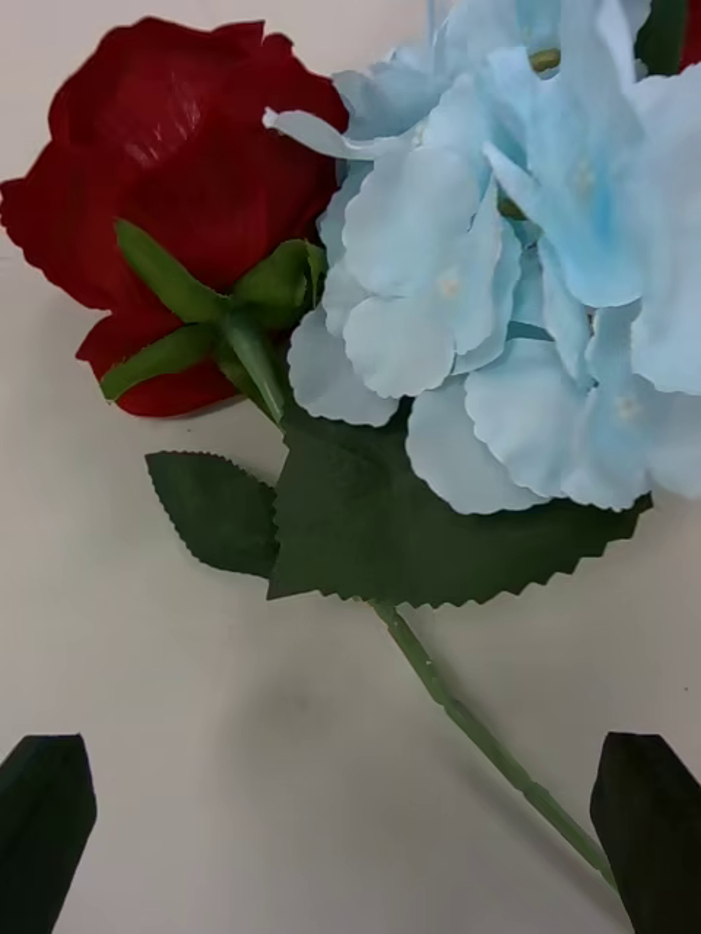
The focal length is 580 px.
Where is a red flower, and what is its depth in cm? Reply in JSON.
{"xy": [177, 188], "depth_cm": 12.5}
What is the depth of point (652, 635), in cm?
18.6
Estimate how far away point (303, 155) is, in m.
0.13
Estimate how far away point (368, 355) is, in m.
0.13
